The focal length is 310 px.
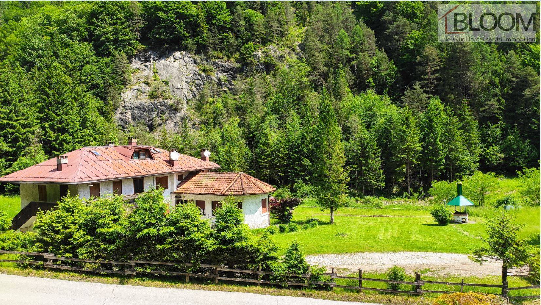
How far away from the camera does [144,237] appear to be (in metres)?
15.2

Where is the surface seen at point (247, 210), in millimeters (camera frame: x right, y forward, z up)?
(-2053, 27781, -5198)

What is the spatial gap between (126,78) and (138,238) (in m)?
64.9

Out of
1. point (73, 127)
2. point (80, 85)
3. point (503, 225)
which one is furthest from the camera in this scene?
point (80, 85)

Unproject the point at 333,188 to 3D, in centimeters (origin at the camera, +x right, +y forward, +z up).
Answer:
(647, 3206, -371)

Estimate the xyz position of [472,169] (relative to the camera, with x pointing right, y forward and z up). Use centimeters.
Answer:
(3227, 4994, -270)

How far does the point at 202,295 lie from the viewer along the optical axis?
13.2 meters

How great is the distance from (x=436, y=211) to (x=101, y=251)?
28.3 meters

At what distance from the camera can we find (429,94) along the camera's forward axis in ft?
201

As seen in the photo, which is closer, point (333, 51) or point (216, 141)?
point (216, 141)

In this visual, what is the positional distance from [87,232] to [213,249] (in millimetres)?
6999

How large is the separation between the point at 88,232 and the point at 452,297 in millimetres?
16460

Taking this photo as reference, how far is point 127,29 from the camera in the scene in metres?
77.4

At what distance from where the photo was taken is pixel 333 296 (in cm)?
1298

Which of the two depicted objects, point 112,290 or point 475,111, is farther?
point 475,111

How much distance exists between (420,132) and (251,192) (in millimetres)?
36418

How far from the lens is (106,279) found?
48.9 ft

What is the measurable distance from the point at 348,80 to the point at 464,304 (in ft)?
226

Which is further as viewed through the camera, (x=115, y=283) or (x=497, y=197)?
(x=497, y=197)

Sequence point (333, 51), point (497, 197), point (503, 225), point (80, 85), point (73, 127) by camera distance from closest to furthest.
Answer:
point (503, 225), point (497, 197), point (73, 127), point (80, 85), point (333, 51)

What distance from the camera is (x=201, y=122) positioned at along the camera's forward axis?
67.5 metres

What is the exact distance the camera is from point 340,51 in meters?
78.3

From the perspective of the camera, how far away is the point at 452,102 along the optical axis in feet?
199
